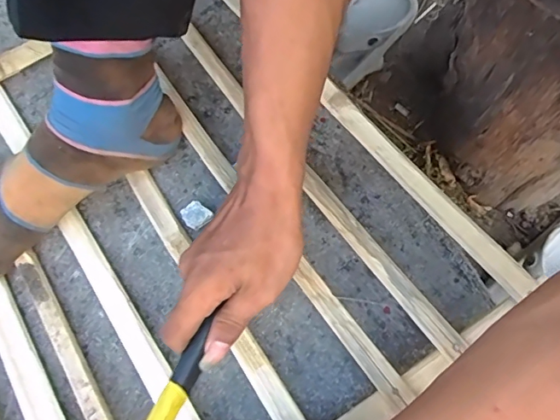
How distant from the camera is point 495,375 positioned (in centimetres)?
23.8

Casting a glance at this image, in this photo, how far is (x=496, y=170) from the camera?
0.63m

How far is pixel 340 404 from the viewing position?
0.39m

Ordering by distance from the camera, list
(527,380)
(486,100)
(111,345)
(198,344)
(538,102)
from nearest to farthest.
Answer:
(527,380) → (198,344) → (111,345) → (538,102) → (486,100)

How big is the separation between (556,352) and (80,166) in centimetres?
35.2

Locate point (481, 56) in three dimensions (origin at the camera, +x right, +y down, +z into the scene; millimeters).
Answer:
(226, -171, 534)

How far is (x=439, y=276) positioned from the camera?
0.42 metres

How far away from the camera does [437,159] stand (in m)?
0.73

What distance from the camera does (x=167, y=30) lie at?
0.36m

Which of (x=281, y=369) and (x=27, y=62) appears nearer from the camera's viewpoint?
(x=281, y=369)

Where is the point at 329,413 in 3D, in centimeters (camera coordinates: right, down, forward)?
(4.1, 16.6, 39.0)

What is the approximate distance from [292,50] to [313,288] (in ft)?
0.64

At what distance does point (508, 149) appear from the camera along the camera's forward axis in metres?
0.58

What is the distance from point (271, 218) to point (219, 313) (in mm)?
73

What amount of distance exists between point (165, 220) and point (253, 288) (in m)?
0.17

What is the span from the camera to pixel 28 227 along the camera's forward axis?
0.41 meters

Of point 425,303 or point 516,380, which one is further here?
point 425,303

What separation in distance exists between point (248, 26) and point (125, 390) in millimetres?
310

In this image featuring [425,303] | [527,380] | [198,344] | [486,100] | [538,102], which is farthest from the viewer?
[486,100]

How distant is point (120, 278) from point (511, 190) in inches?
20.74

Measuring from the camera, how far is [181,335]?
31.1 cm

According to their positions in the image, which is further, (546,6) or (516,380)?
(546,6)

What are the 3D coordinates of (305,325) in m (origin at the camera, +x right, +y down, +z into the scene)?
(0.022, 0.101, 0.416)
